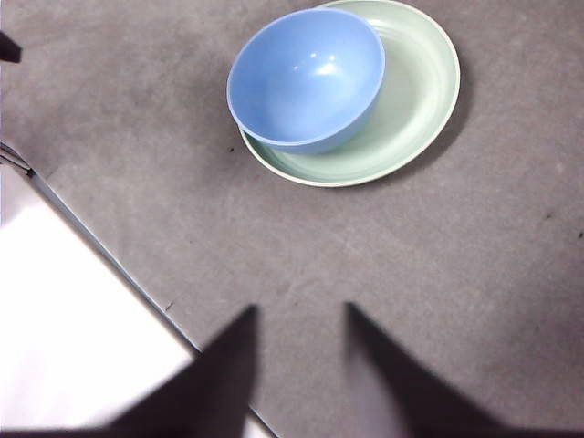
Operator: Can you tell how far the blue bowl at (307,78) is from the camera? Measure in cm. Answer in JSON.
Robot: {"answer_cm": 40.1}
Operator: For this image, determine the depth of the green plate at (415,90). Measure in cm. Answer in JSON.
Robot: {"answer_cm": 37.2}
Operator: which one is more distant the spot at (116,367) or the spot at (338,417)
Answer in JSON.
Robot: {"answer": "spot at (116,367)"}
